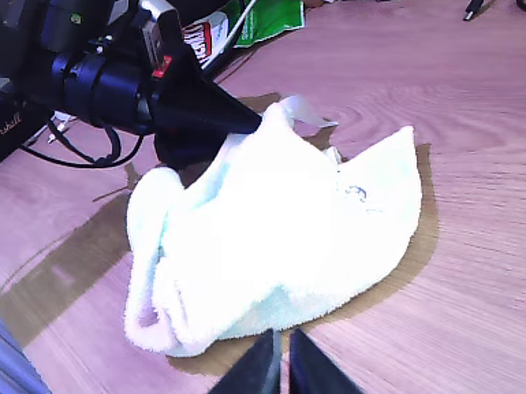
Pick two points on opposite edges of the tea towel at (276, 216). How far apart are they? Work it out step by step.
Real size ≈ 17.6 cm
Edges: (133, 258), (419, 175)
Apparent size = sqrt((419 - 133)^2 + (258 - 175)^2) = 298 px
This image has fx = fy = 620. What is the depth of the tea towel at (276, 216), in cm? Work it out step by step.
Distance from the camera = focal length * real size / apparent size = 620 * 17.6 / 298 = 36.6 cm
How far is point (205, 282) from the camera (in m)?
0.334
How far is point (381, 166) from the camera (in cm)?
38.6
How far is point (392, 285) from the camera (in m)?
0.319
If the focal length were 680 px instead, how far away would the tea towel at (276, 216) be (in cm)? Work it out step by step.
Distance from the camera = focal length * real size / apparent size = 680 * 17.6 / 298 = 40.2 cm
